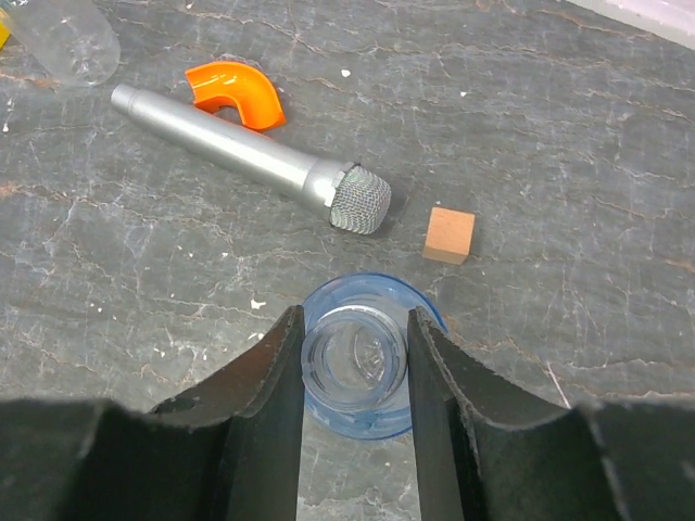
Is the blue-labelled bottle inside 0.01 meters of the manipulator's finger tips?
No
